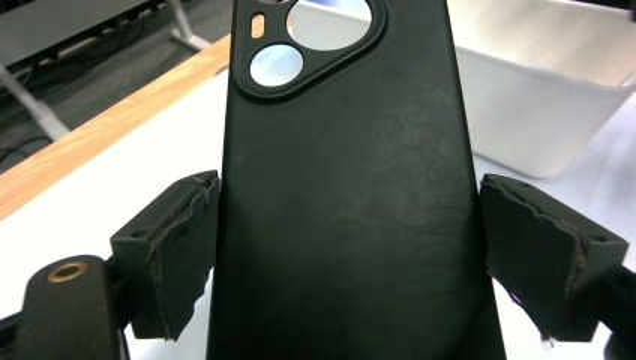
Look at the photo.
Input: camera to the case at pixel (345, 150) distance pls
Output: 9.3 centimeters
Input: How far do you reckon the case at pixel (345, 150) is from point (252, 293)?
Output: 4.7 centimeters
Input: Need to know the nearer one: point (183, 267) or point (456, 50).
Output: point (183, 267)
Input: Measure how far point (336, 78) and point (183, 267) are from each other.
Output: 6.8 centimeters
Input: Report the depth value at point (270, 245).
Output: 9.0 centimeters
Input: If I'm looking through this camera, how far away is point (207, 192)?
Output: 8.9 centimeters
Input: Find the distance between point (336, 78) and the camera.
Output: 10.1 centimeters
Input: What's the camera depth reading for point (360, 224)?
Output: 8.8 centimeters
